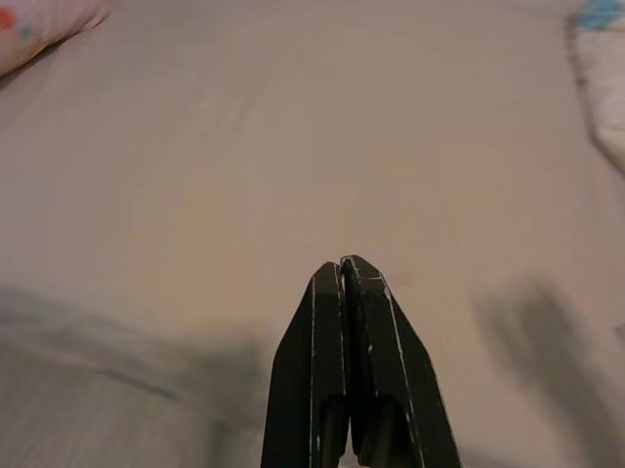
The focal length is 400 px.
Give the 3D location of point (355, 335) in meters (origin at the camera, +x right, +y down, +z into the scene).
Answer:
(0.008, 0.020, 0.077)

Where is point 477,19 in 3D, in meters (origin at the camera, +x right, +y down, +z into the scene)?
(0.317, -0.417, 0.777)

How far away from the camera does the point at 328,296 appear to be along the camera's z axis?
0.273 ft

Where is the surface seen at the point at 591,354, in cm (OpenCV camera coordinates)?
(25.2, 11.1, 36.3)

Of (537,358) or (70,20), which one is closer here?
(537,358)

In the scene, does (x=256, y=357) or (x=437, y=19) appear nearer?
(x=256, y=357)

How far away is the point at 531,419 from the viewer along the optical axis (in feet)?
1.067

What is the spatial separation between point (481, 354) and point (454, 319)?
36 millimetres

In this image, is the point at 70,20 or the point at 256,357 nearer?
the point at 256,357

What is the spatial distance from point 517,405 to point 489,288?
0.105 meters

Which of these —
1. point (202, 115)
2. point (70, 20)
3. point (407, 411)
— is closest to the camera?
point (407, 411)

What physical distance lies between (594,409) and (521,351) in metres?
0.070

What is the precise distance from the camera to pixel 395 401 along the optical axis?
6.4 cm

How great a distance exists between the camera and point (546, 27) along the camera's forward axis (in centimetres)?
78.2

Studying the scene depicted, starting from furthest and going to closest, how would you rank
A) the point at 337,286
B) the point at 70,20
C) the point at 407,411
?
the point at 70,20, the point at 337,286, the point at 407,411

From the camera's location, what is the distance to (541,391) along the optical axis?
1.110ft

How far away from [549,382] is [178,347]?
12.66 inches

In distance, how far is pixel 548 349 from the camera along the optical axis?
1.178ft

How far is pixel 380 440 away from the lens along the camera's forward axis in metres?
0.066

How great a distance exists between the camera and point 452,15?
2.557ft

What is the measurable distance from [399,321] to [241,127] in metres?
0.461

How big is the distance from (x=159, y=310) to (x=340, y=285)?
1.013 ft

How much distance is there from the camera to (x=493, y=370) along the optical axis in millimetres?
341
